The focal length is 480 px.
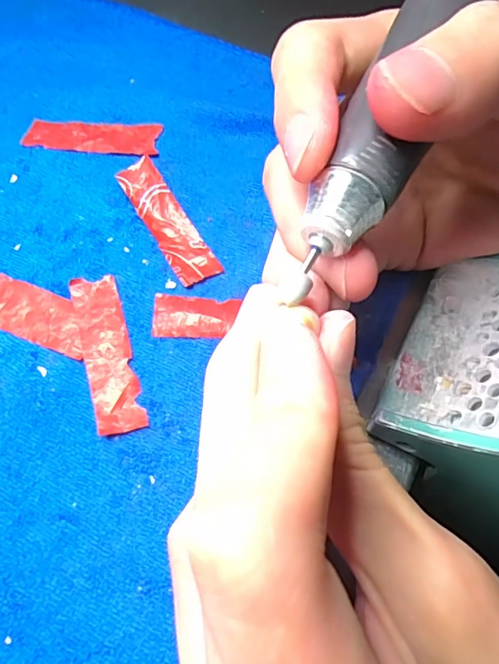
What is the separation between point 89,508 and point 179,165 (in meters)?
0.14

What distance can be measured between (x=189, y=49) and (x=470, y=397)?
0.21m

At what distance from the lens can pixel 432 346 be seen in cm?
16.0

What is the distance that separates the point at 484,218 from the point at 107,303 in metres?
0.13

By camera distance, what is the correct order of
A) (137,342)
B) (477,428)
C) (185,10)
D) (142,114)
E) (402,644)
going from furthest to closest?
(185,10)
(142,114)
(137,342)
(477,428)
(402,644)

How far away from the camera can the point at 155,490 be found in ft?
0.48

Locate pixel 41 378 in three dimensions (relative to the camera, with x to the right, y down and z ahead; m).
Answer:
(-0.069, 0.015, 0.161)

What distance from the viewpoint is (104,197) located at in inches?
7.71

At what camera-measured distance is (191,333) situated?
0.17 m

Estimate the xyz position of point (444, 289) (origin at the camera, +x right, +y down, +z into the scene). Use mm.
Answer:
(69, -15, 171)

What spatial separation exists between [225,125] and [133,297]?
0.09 meters

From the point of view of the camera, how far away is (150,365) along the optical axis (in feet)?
0.54

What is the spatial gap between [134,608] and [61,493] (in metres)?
0.04

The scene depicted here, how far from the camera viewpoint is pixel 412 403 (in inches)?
6.01

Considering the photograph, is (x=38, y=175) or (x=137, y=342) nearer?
(x=137, y=342)

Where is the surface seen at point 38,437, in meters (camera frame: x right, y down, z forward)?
(-0.067, 0.033, 0.152)

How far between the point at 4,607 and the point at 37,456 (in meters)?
0.04

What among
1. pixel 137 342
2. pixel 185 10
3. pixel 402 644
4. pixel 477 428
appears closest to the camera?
pixel 402 644

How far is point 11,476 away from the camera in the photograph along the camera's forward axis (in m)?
0.15

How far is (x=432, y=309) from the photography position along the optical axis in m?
0.17

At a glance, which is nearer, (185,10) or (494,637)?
(494,637)

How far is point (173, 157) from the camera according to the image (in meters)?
0.20
